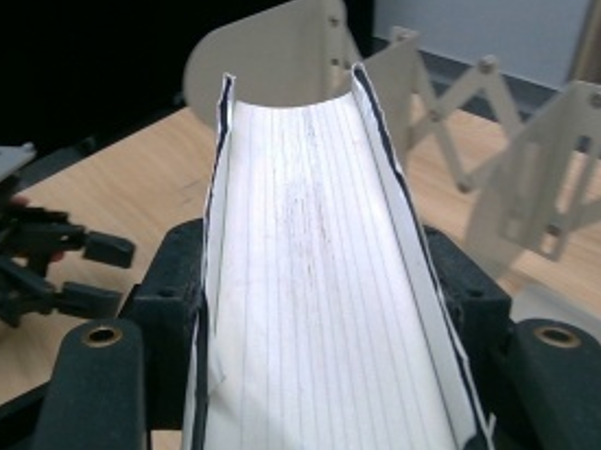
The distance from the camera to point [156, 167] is 21 inches.
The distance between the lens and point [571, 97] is 11 inches.
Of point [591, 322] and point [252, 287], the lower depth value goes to point [252, 287].
